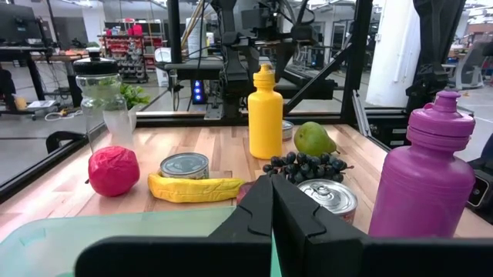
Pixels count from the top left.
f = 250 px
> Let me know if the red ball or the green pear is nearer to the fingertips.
red ball
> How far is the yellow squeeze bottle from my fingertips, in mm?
398
